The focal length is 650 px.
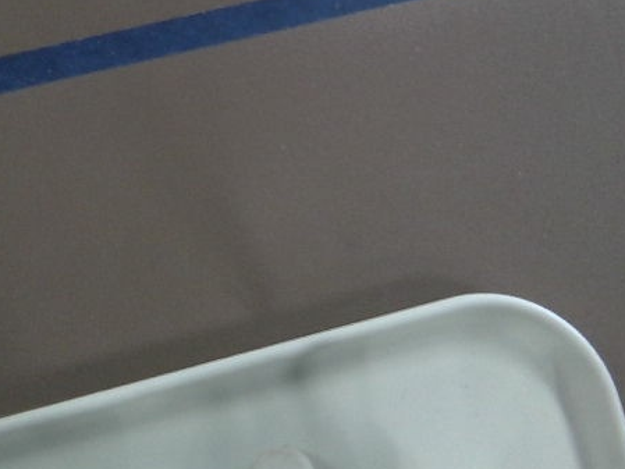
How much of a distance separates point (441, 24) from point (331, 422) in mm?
113

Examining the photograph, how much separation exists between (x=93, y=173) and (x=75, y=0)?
48 millimetres

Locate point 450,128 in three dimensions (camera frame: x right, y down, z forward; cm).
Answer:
(3.8, -2.9, 18.1)

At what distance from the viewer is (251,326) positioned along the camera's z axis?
16.9 cm

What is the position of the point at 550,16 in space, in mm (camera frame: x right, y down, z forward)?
(68, -63, 188)

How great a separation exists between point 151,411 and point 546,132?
0.428 ft

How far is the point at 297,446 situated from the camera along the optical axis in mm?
166

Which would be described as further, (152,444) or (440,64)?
(440,64)

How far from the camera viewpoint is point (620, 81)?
0.189 metres

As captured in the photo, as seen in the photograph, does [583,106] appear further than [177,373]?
Yes

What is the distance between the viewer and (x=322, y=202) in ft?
0.572

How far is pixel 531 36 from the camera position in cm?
18.7

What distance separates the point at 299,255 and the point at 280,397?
1.45 inches

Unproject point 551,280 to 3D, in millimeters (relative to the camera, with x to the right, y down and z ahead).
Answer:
(65, 12, 181)

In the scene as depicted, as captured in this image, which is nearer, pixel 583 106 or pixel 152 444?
pixel 152 444

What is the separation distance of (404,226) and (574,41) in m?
0.074

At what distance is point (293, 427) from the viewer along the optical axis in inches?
6.55

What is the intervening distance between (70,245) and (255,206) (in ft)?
0.161

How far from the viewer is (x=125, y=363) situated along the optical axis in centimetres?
16.4

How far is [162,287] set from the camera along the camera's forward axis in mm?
167

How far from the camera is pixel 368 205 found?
176 mm
